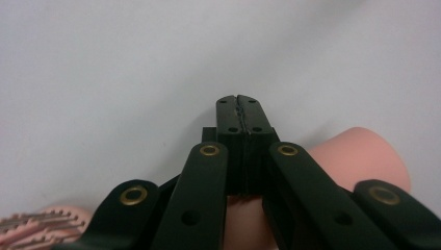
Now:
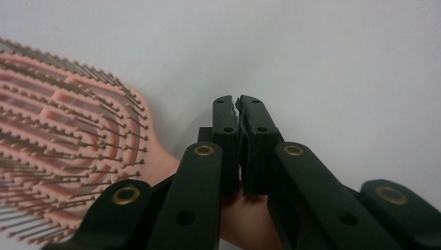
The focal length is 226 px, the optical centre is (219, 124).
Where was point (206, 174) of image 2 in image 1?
on the gripper
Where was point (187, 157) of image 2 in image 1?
on the gripper
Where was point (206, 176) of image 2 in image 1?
on the gripper
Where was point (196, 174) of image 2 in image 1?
on the gripper
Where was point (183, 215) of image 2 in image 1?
on the gripper
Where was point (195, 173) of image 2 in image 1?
on the gripper
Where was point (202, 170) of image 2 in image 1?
on the gripper
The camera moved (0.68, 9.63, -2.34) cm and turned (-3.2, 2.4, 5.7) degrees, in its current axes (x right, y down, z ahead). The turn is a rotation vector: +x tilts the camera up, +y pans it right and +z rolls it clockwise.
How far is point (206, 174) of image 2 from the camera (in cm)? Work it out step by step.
In image 1: it moves with the camera, so can't triangulate
Depth by eye ~ 6.6 cm
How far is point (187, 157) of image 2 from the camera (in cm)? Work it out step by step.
In image 1: it moves with the camera, so can't triangulate
Depth by eye ~ 7.3 cm
